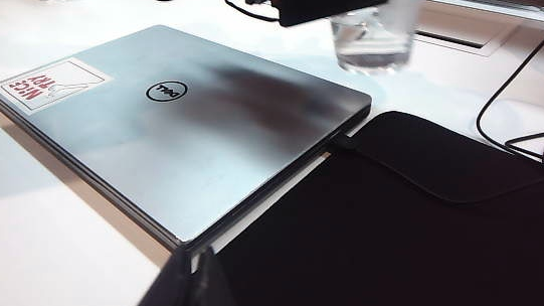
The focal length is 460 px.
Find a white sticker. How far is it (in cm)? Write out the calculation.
Location: (39, 88)
Edges: (10, 100), (92, 67)
Span in the image = √((92 - 10)² + (100 - 67)²) = 88 px
Physical span ≈ 8.8 cm
Distance from the camera = focal length · physical span / span in the image = 460 · 8.8 / 88 = 46.0 cm
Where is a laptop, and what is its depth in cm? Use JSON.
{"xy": [180, 125], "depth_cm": 39.0}
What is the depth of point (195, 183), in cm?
32.3
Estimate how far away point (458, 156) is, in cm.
35.5
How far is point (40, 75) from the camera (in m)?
0.489
